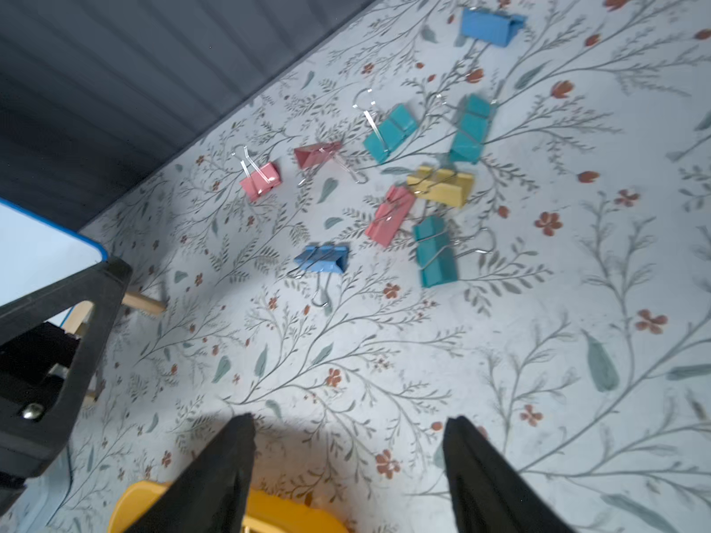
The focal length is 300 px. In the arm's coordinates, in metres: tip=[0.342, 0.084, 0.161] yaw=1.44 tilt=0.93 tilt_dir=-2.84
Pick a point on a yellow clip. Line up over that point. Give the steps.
Yellow clip: pixel (443, 185)
Going straight down, the gripper lands at: (452, 402)
Offset right in the picture ≈ 0.014 m (measured in the arm's xy plane; from this camera angle, the point appears left of the landing spot)
Offset up in the picture ≈ 0.154 m
Picture right, in the arm's axes = (cos(yaw), sin(yaw)) = (cos(1.44), sin(1.44)) = (0.130, 0.991)
Picture up, in the arm's axes = (-sin(yaw), cos(yaw)) = (-0.991, 0.130)
Move = offset right · picture right + offset up · picture up = 0.014 · (0.130, 0.991) + 0.154 · (-0.991, 0.130) = (-0.151, 0.034) m
Target = tip + move = (0.342, 0.084) + (-0.151, 0.034) = (0.191, 0.118) m
Distance to move = √((-0.151)² + 0.034²) = 0.155 m
Lined up already (within 0.02 m)? 0.155 ≥ 0.02, so no
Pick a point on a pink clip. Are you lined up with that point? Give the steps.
Pink clip: pixel (393, 209)
Going straight down, the gripper lands at: (452, 402)
Offset right in the picture ≈ -0.034 m
Offset up in the picture ≈ 0.148 m
Picture right, in the arm's axes = (cos(yaw), sin(yaw)) = (cos(1.44), sin(1.44)) = (0.130, 0.991)
Picture up, in the arm's axes = (-sin(yaw), cos(yaw)) = (-0.991, 0.130)
Move = offset right · picture right + offset up · picture up = -0.034 · (0.130, 0.991) + 0.148 · (-0.991, 0.130) = (-0.151, -0.014) m
Target = tip + move = (0.342, 0.084) + (-0.151, -0.014) = (0.191, 0.070) m
Distance to move = √((-0.151)² + (-0.014)²) = 0.152 m
Lined up (within 0.02 m)? 0.152 ≥ 0.02, so no
